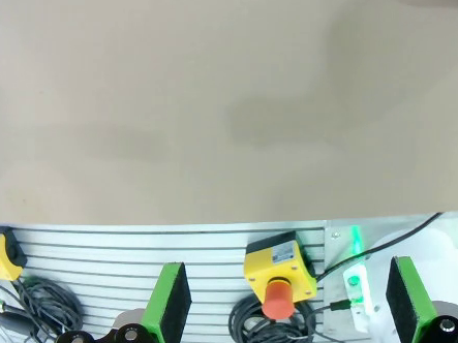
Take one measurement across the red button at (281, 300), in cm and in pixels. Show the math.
Actual size ~ 3.2 cm
Opposite edges: (265, 300), (292, 300)
Size in pixels = 292 - 265 = 27 px
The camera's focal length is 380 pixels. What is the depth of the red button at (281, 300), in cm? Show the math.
Depth = focal length * actual size / size in pixels = 380 * 3.2 / 27 = 45.0 cm
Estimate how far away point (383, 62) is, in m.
0.240
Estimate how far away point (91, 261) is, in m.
0.529
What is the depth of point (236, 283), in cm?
54.1
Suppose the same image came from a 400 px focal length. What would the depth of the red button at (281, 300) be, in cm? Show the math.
Depth = focal length * actual size / size in pixels = 400 * 3.2 / 27 = 47.4 cm
